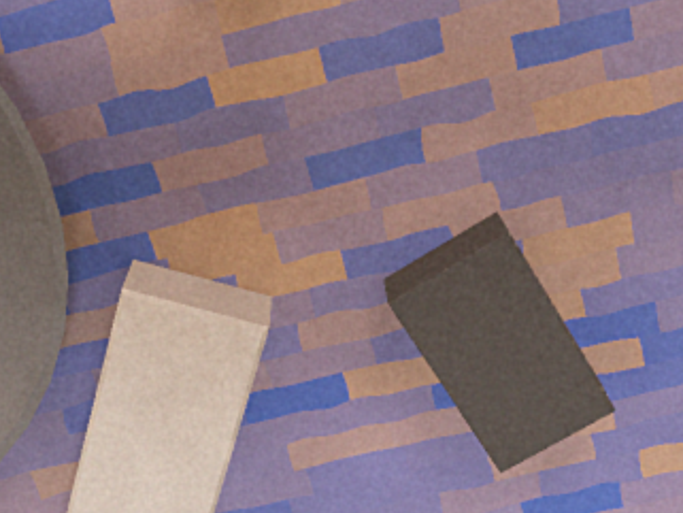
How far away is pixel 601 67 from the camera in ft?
1.03

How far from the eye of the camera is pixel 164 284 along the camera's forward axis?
0.32 m

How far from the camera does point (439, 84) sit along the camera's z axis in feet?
1.03

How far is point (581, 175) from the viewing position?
32.2 cm

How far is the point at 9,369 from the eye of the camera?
315mm

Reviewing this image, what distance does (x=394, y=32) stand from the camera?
30.9 centimetres

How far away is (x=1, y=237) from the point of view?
1.013 feet
